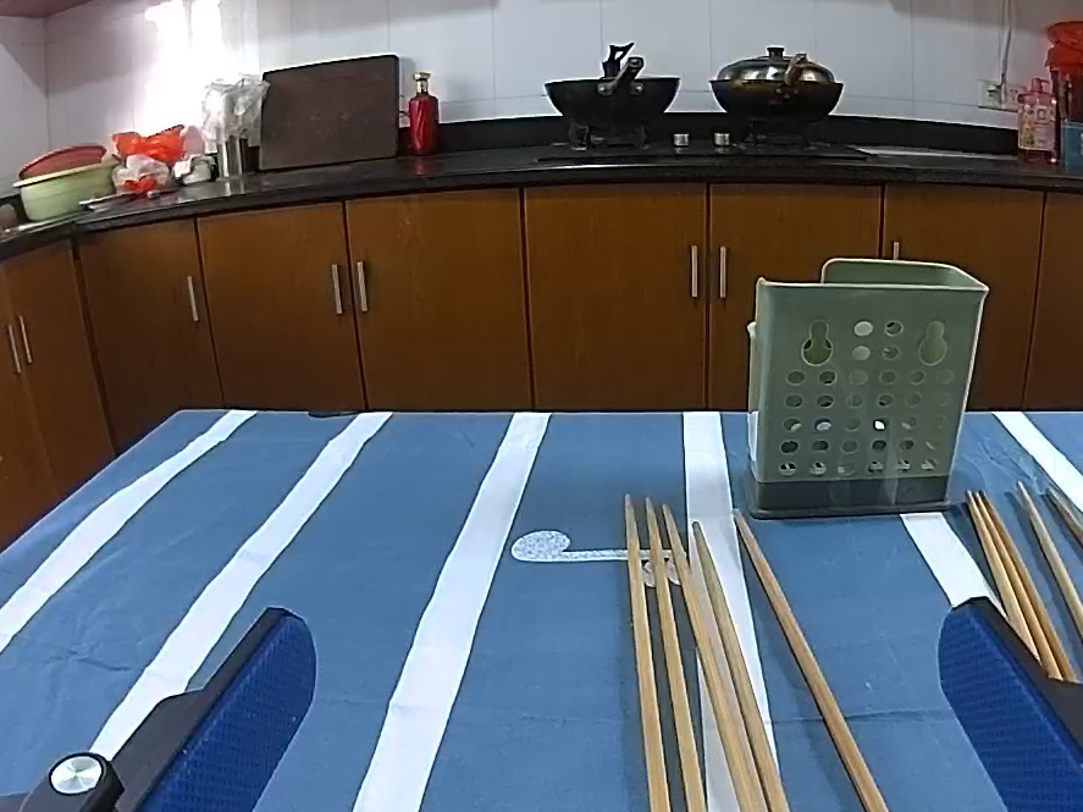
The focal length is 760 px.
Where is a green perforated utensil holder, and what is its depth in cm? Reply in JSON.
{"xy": [863, 358], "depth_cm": 40.2}
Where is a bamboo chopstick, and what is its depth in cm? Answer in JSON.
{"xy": [633, 551], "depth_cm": 40.2}
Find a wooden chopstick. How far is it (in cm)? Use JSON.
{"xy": [775, 595], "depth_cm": 35.7}
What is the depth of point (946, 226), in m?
1.510
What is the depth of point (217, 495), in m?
0.458
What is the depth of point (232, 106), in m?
1.787
